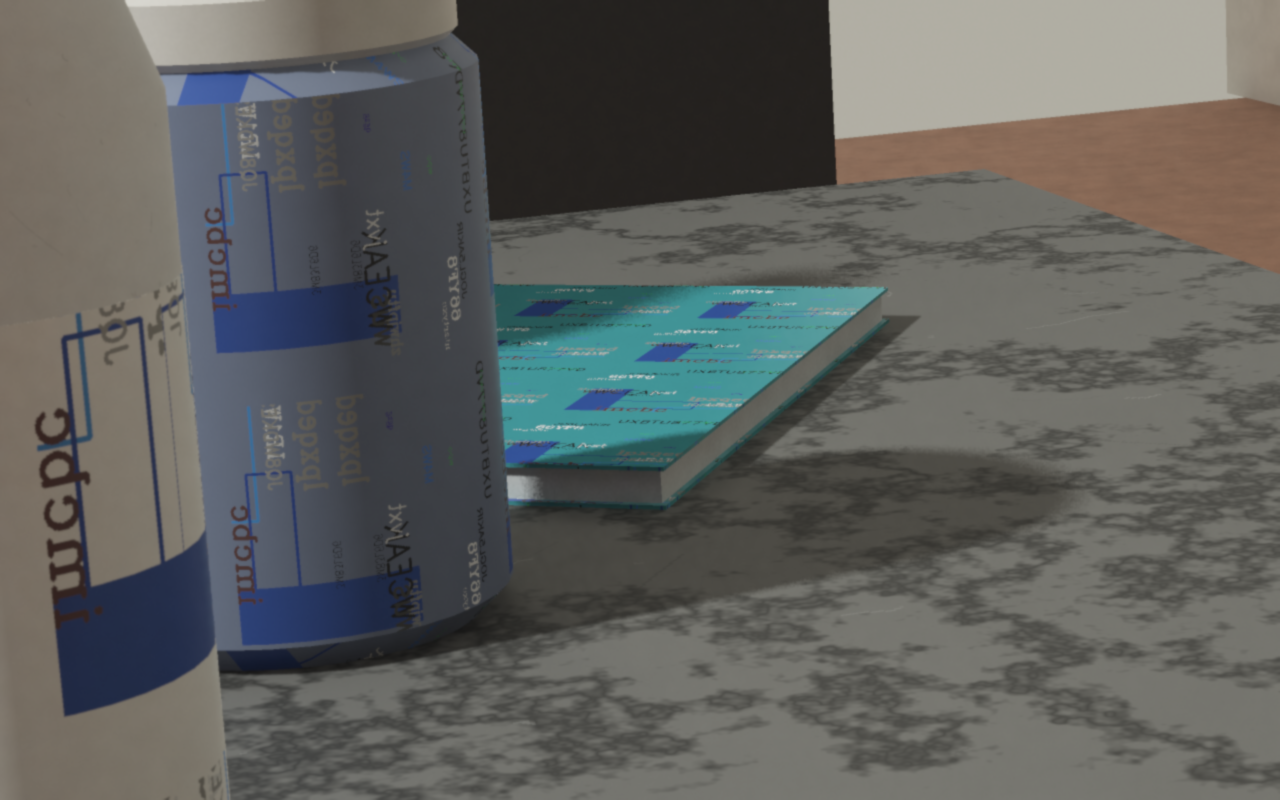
Looking at this photo, is the spot at column 371, row 2 farther from the camera than the spot at column 817, row 526? Answer yes or no.
No
Tell me the depth offset from the spot at column 626, row 626 to the spot at column 562, row 346. Answer in millimetres. Roughly is fine. Leave out the unit.
215
The spot at column 392, row 698 further away than the spot at column 169, row 355? Answer yes or no.
Yes
Let me know the depth of the jar at column 336, row 321. Answer in millimetres. Roughly is fine. Leave out the unit.
622
Depth of the spot at column 962, row 530 from the viewer (millimetres)? Roughly is fine. Leave out the unit.
709
Calculate the distance from the jar at column 336, row 321 to the spot at column 562, row 346. Answer in millimetres. Roughly is fine. Leave out the unit.
251
